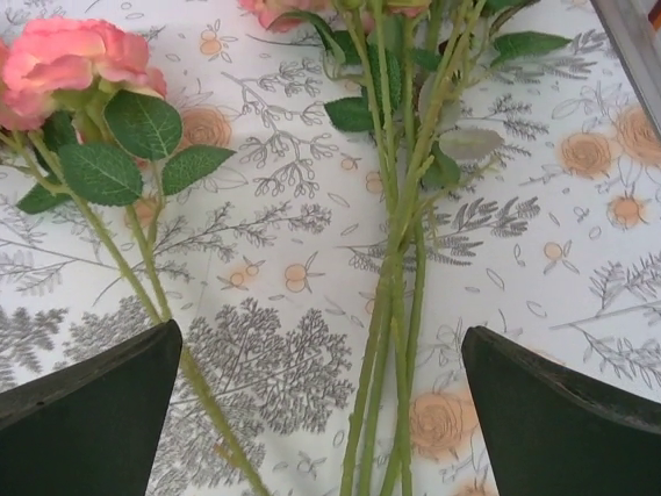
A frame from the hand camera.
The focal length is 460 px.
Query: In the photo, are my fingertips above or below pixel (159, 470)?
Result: In the photo, the fingertips are above pixel (159, 470).
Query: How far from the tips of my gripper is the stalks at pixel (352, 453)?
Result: That's about 0.081 metres.
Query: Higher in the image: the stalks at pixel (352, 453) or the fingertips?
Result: In the image, the fingertips appear higher than the stalks at pixel (352, 453).
